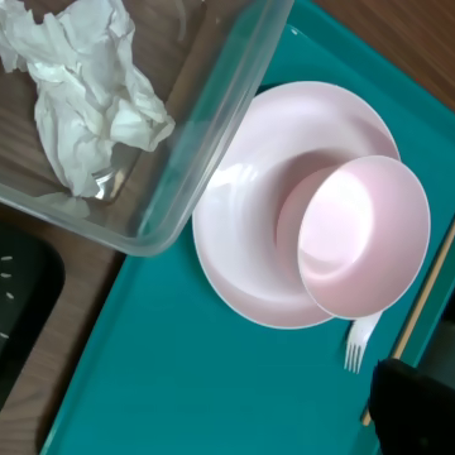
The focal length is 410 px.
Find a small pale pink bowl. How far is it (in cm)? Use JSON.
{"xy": [354, 244], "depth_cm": 34.7}
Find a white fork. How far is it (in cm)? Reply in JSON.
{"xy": [357, 341], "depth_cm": 36.5}
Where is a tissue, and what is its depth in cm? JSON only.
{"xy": [101, 109], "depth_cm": 25.8}
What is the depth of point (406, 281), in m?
0.32
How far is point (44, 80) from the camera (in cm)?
24.1
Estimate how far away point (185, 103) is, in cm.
29.0
